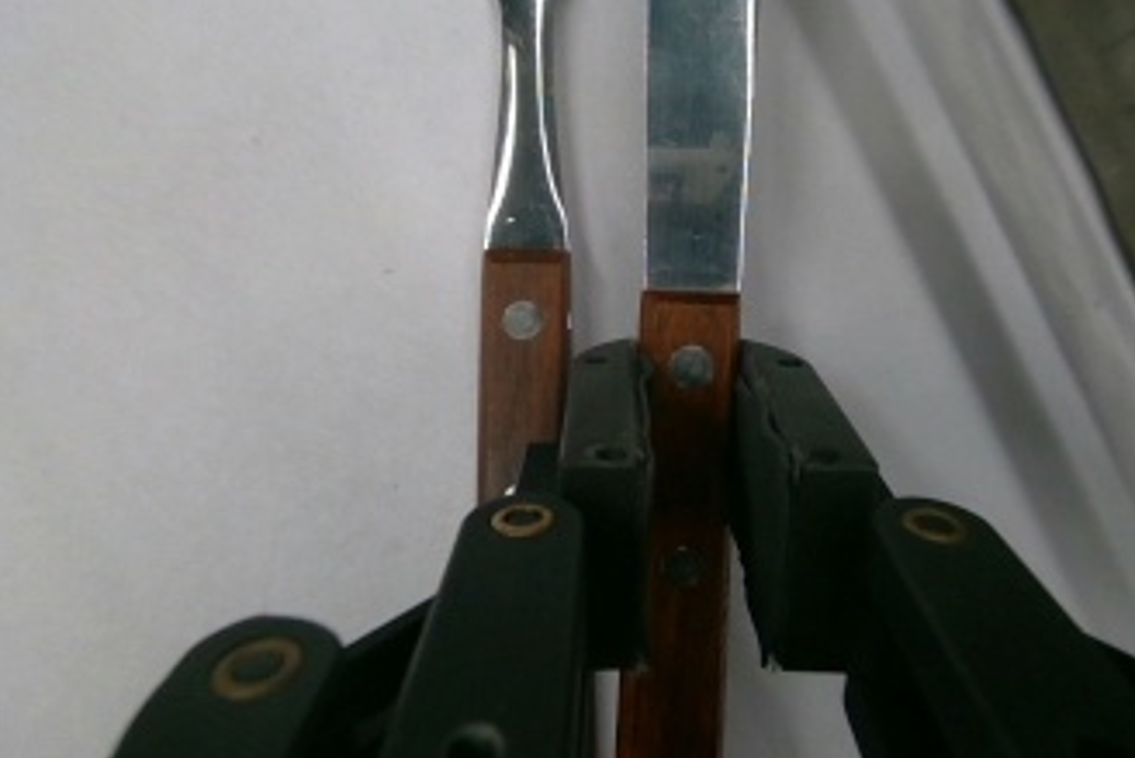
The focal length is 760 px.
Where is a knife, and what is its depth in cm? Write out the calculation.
Position in the image: (704, 171)
Edge pixels: (641, 343), (734, 348)
Apparent size = √((734 - 641)² + (348 - 343)²) = 93 px
Real size ≈ 1.1 cm
Depth = focal length × real size / apparent size = 760 × 1.1 / 93 = 9.0 cm
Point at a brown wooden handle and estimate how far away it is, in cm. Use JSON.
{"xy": [524, 275], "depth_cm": 10.9}
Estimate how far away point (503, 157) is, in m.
0.114
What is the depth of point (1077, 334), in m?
0.117
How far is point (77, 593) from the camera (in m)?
0.118
